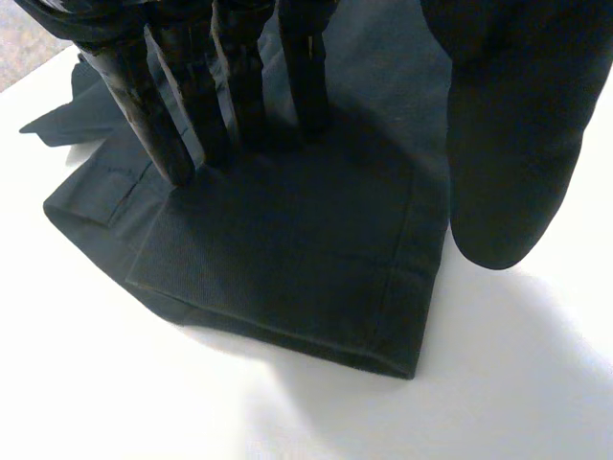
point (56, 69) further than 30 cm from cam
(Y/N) Y.
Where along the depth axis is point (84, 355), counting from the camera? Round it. Approx. 28 cm.
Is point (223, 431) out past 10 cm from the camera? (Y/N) Y.
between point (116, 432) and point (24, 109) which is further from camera Point (24, 109).
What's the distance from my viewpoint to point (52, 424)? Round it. Approx. 26 cm.
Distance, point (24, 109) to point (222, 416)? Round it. Approx. 58 cm.
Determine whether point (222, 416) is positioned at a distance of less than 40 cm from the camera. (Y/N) Y.
